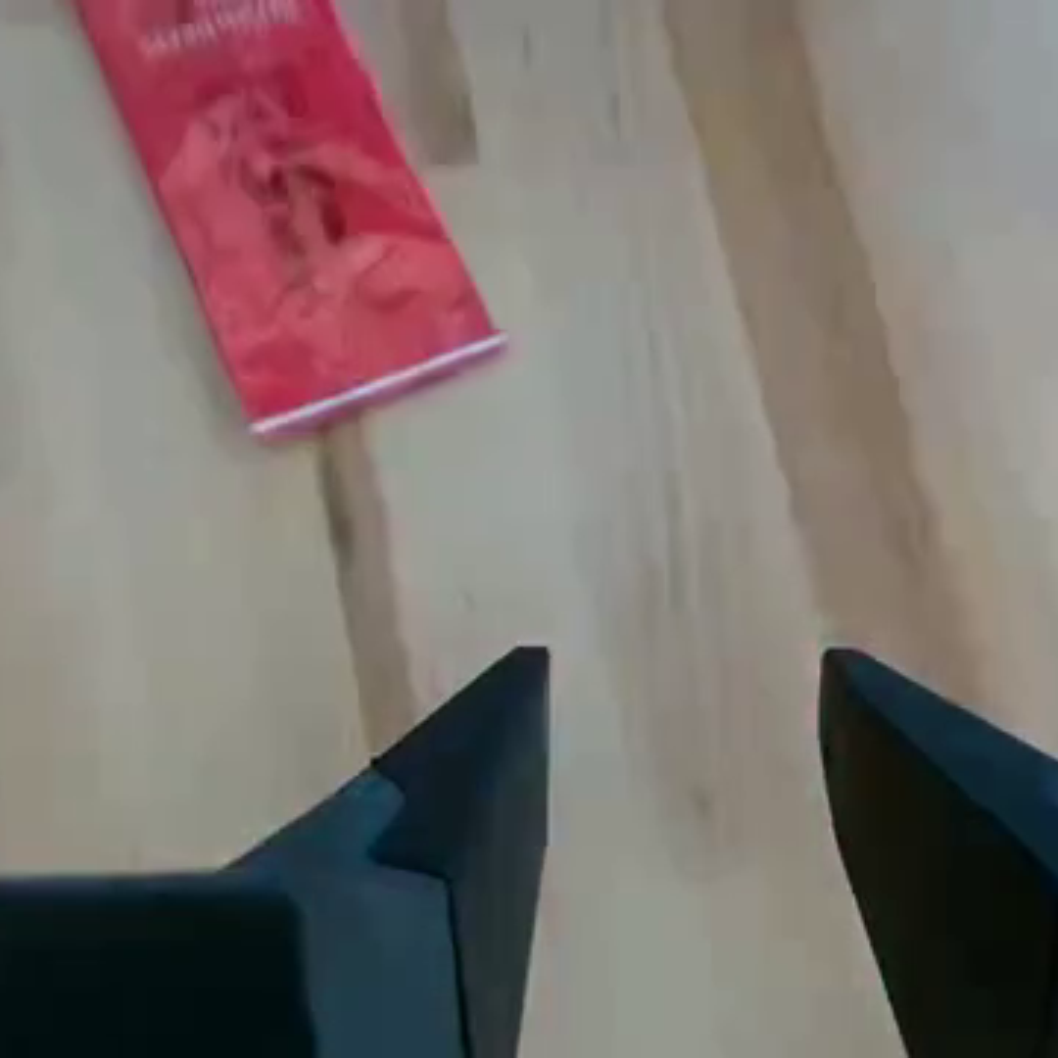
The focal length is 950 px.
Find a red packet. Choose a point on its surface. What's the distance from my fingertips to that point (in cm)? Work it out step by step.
Where the fingertips would meet: at (707, 694), depth ≈ 10.9 cm
Red packet: at (289, 192), depth ≈ 17.8 cm
Forward = object depth − fingertip depth = 17.8 − 10.9 = 6.9 cm
Right of the fingertips ≈ -7.2 cm
Down from the fingertips ≈ -8.2 cm
Total distance = √(forward² + right² + down²) = √(6.9² + (-7.2)² + (-8.2)²) = 12.9 cm
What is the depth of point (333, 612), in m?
0.169
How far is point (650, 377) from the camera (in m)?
0.186
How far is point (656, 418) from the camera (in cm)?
18.5
